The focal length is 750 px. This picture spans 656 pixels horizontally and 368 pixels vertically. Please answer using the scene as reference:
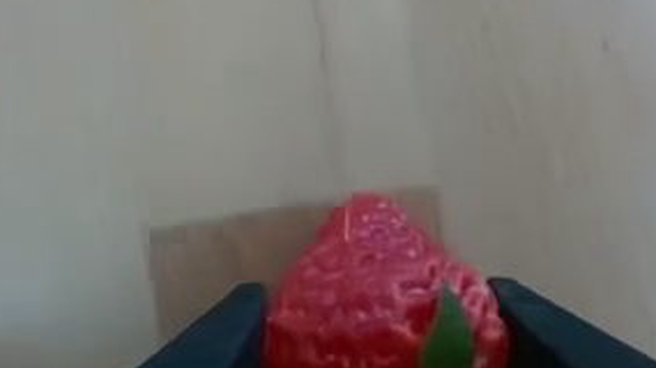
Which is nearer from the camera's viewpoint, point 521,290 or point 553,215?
point 521,290

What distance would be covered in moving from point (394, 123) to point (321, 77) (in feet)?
0.046

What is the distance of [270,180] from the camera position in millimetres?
117

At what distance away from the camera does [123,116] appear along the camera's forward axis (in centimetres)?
11.4

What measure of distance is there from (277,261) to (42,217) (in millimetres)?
36

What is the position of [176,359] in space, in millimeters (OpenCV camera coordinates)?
(-16, 19, 79)

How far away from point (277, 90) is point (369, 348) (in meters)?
0.048

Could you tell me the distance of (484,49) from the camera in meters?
0.126

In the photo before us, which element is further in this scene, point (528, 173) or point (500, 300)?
point (528, 173)

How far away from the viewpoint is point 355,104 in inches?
4.76

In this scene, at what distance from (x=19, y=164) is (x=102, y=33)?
2.4 cm

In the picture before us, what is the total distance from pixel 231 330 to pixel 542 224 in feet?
0.197

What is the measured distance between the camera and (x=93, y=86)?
114 millimetres

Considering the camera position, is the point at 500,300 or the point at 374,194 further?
the point at 374,194

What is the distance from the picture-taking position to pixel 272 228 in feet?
0.380

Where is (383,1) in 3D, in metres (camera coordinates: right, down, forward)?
(0.009, -0.030, 0.124)

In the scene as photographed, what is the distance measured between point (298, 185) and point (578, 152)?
48 millimetres

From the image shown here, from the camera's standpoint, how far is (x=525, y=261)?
4.82 inches

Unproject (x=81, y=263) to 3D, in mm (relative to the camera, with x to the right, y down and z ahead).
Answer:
(-37, 12, 110)

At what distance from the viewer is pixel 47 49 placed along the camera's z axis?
113 millimetres

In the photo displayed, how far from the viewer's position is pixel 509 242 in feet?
0.402
